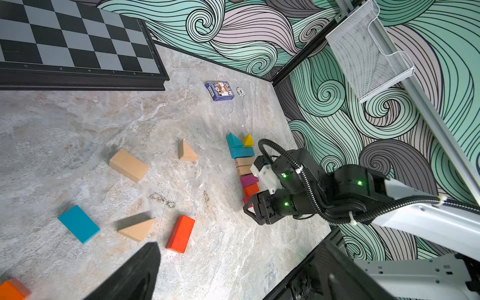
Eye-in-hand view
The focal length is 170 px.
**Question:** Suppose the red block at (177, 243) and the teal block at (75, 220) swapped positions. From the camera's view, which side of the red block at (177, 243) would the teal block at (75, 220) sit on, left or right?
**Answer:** right

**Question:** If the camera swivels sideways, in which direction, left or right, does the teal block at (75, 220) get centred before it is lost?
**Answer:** left

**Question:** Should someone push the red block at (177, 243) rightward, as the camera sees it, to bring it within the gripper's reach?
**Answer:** yes

